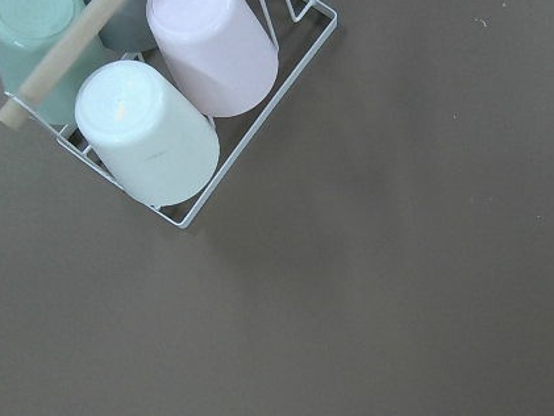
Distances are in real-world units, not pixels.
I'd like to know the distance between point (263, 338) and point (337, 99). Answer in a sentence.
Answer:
I get 209mm.
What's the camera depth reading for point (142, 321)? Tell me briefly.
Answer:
Close to 495mm.
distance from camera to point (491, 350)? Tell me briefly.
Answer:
Maybe 466mm.
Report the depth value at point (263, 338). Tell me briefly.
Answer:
Around 483mm.
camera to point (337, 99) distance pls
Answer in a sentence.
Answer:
Its depth is about 523mm.
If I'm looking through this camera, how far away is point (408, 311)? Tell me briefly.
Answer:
Roughly 478mm.
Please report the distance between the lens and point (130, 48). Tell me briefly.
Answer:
Approximately 458mm.
